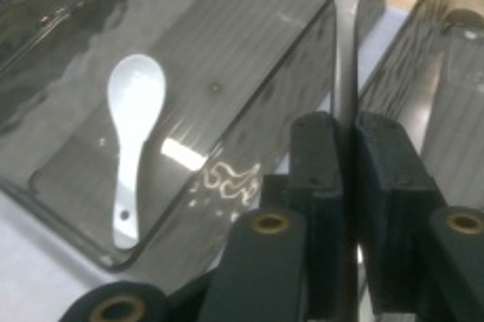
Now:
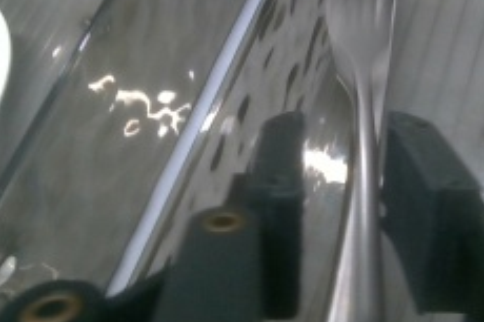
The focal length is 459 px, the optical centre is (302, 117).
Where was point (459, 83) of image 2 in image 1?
[467, 171]
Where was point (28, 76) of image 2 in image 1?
[168, 117]
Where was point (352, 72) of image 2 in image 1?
hidden
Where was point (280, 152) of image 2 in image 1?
on the gripper
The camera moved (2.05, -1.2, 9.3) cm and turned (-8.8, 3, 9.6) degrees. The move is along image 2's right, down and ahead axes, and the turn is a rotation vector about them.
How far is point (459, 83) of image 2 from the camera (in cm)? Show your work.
Match in image 1: (467, 171)
Lens distortion: small
Without the rotation = (467, 171) rotated by (8.8, -3, -9.6) degrees = (441, 75)
Shift in x = 441 - 459 = -18 px
Pixels from centre = 441 - 302 = 139 px
Depth = (focal length * move right - pixels from centre * move ahead) / shift = (459 * 2.05 - 139 * 9.3) / (-18) = (940.95 - 1292.7) / (-18) = -351.75 / (-18) = 19.5 cm
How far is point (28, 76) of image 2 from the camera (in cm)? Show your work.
Match in image 1: (168, 117)
Lens distortion: small
Without the rotation = (168, 117) rotated by (8.8, -3, -9.6) degrees = (136, 71)
Shift in x = 136 - 28 = 108 px
Pixels from centre = 136 - 302 = -166 px
Depth = (focal length * move right - pixels from centre * move ahead) / shift = (459 * 2.05 - (-166) * 9.3) / 108 = (940.95 - (-1543.8)) / 108 = 2484.75 / 108 = 23.0 cm
